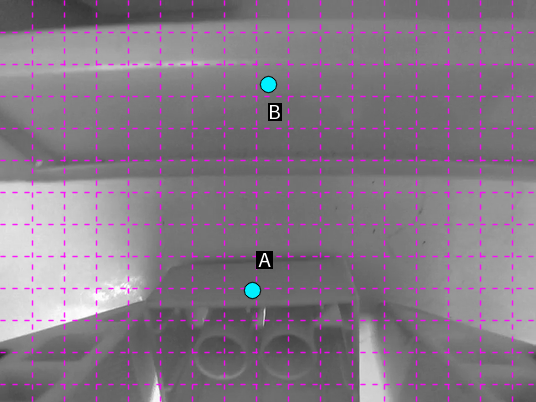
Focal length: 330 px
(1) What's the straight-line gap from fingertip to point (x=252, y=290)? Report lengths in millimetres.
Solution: 23mm
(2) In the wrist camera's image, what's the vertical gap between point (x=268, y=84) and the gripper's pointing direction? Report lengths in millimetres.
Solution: up: 67mm
